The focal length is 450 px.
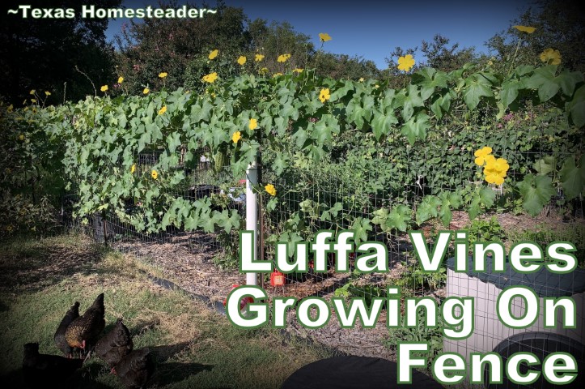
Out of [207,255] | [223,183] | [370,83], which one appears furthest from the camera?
[207,255]

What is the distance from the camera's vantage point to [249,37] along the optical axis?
3300 centimetres

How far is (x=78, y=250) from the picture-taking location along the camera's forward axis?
525 centimetres

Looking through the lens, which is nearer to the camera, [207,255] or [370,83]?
[370,83]

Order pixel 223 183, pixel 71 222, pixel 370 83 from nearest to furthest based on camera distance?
pixel 370 83 → pixel 223 183 → pixel 71 222

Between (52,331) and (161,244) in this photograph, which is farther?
(161,244)

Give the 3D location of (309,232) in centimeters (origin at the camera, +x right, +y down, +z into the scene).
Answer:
(14, 31, 369)

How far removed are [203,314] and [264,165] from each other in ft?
4.34

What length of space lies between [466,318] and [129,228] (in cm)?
406

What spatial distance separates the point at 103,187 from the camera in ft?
16.3

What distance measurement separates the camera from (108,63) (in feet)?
65.3

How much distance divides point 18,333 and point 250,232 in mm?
1810

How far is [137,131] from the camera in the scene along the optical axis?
3787mm

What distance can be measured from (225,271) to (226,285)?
317 millimetres

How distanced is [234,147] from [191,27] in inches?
696

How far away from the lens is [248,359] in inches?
110

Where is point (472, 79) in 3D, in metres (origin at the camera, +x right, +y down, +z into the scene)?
(0.87, -0.55, 2.17)

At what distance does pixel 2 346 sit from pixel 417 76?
10.4ft

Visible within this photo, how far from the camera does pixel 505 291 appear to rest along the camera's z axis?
2238 mm

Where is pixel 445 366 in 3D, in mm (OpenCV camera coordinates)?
(850, 956, 2492)

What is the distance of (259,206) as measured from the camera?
3533 mm

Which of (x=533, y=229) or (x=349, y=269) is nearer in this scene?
(x=349, y=269)

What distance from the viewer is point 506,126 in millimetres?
5770
